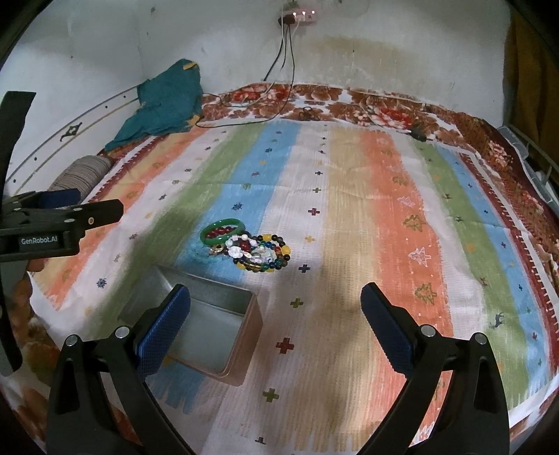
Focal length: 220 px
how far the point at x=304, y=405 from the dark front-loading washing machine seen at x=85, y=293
I can't answer that: there isn't a dark front-loading washing machine in the photo.
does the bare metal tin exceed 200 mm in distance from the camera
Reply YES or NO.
YES
